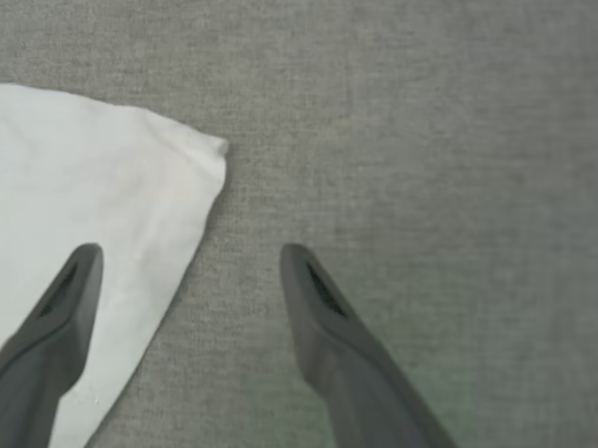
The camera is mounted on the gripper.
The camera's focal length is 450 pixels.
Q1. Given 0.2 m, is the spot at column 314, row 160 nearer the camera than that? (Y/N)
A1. Y

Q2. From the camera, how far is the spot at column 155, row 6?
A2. Roughly 0.155 m from the viewpoint.

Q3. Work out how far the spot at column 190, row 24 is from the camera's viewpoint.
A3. Somewhere near 0.153 m.

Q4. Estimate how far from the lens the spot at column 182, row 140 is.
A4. 0.137 m.

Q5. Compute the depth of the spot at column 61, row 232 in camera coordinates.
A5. 0.130 m or so.

